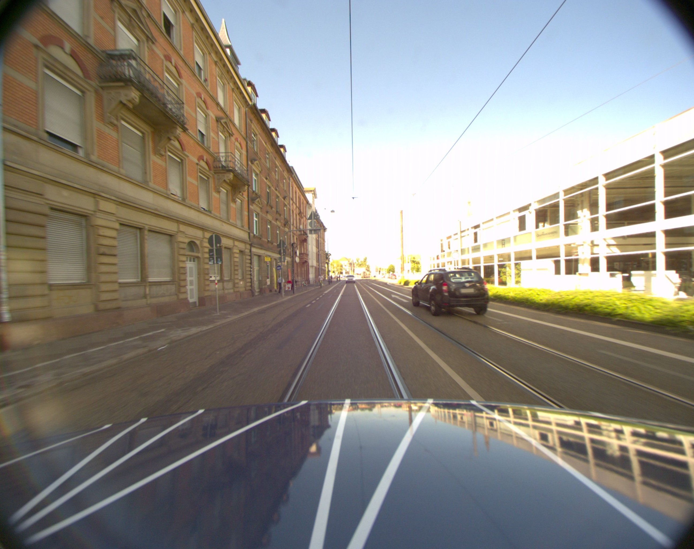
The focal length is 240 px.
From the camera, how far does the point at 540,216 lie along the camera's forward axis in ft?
66.0

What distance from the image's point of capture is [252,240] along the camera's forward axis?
18.8 meters

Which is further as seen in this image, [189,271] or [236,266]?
[236,266]

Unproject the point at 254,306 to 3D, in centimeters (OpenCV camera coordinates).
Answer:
(-534, 164, 1383)

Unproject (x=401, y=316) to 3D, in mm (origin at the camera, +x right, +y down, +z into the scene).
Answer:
(2006, 1484, 9205)

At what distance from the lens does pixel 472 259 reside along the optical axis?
24.9 meters

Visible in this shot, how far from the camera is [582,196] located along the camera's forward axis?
1395 cm

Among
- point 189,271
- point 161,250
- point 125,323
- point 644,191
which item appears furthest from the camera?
point 644,191

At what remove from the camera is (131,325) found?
27.0ft

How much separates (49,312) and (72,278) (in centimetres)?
111

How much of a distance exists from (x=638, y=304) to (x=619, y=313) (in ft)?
1.58

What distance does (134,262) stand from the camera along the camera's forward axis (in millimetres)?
8789

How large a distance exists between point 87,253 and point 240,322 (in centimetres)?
484

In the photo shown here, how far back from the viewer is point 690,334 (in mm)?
5268

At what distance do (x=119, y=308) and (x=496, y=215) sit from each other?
24263mm

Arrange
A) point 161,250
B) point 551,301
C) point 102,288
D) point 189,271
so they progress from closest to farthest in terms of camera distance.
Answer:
point 102,288 → point 551,301 → point 161,250 → point 189,271

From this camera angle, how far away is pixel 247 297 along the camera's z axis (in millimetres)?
17555

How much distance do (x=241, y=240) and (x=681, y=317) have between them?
62.3ft

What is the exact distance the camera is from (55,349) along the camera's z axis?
19.4 ft

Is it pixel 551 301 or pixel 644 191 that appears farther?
pixel 644 191

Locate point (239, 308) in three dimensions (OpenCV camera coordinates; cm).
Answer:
(-589, 166, 1315)

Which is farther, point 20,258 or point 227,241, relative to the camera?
point 227,241

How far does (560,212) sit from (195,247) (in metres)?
22.2
